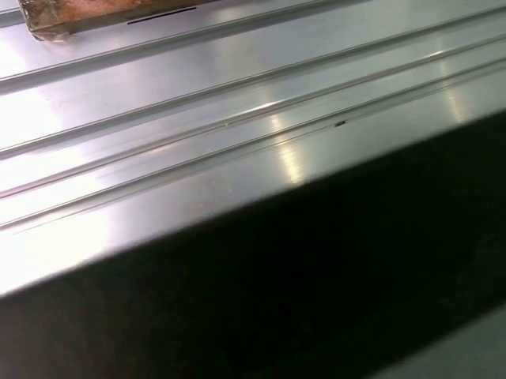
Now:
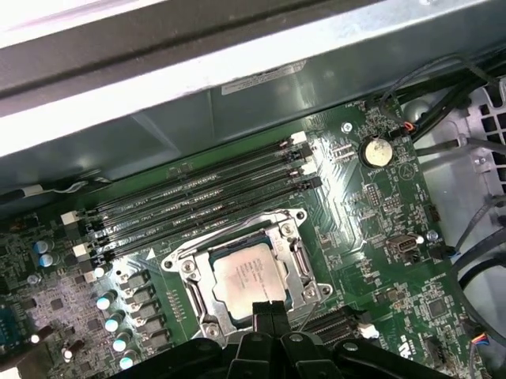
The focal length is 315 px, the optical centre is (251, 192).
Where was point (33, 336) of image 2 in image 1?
out of view
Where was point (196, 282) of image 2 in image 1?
out of view
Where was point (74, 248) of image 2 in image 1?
out of view
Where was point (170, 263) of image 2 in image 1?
out of view
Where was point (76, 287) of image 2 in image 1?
out of view
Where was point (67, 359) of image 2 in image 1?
out of view
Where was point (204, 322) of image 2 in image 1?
out of view
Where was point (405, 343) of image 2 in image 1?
out of view
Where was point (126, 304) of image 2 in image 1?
out of view
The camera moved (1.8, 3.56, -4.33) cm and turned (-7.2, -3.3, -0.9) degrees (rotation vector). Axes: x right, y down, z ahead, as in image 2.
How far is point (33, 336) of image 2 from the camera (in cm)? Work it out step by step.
In image 1: out of view, so can't triangulate
Depth by eye: about 18.7 cm
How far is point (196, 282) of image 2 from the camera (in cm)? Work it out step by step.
In image 1: out of view, so can't triangulate
Depth by eye: about 20.6 cm
